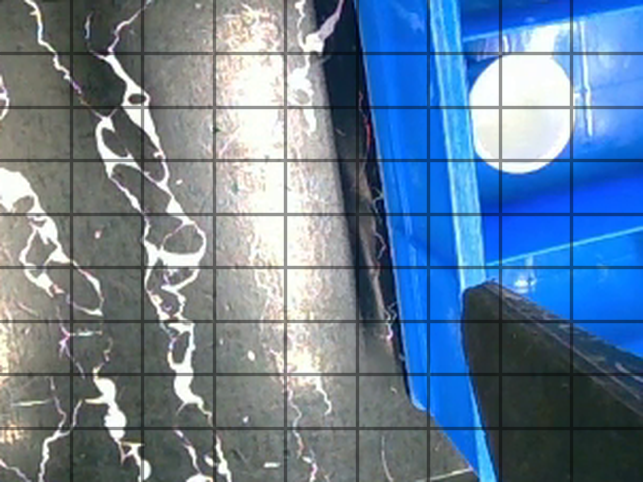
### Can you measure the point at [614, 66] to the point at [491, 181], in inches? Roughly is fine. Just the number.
3

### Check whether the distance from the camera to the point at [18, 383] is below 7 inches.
no

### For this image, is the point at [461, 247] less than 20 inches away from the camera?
yes

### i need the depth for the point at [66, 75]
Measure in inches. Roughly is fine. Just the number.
12

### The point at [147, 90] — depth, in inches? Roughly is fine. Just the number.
13

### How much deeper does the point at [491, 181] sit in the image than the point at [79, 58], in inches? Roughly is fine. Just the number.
2

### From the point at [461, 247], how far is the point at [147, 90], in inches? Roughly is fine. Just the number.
5

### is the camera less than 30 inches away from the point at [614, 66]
yes

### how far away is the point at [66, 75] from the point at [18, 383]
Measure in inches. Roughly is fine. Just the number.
5

